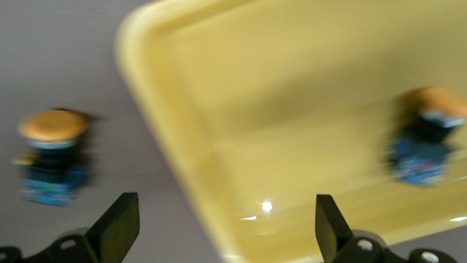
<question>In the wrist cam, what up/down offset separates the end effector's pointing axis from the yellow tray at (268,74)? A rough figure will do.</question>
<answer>6 centimeters up</answer>
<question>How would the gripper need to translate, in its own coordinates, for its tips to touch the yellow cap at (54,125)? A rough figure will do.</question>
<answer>14 centimeters to the left; 2 centimeters up; 8 centimeters forward</answer>
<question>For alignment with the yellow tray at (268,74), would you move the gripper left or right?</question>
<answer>right</answer>
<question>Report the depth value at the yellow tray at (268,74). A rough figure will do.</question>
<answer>~25 centimeters</answer>
